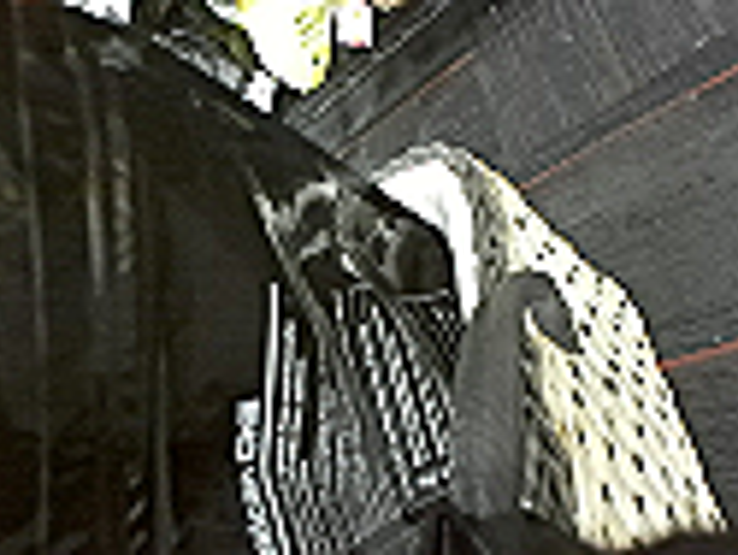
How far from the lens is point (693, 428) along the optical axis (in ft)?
1.935

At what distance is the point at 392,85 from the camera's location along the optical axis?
1053mm

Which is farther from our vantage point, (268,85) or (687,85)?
(268,85)

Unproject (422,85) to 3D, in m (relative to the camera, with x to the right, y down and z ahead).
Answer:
(0.104, -0.371, 0.996)

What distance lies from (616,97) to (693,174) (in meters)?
0.164

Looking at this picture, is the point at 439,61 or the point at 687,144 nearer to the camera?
the point at 687,144

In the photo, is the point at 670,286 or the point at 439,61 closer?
the point at 670,286

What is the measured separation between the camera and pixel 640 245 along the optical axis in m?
0.670

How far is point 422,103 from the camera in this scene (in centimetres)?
98.9

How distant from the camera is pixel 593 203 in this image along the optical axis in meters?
0.725

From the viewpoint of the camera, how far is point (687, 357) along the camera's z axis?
60.9 cm

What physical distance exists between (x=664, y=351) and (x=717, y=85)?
343 mm

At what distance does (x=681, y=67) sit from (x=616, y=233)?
232mm

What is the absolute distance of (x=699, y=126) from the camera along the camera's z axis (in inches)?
25.30

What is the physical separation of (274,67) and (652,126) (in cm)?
58.1

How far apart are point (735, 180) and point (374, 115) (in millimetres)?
673

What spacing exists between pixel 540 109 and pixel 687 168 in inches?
9.77

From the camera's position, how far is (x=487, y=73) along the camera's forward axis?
0.891 metres

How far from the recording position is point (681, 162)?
0.651 meters

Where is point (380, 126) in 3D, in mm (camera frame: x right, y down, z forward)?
(25, -308, 1058)

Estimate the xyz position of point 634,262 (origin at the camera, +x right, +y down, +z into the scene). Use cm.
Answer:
(35.3, -2.0, 67.1)
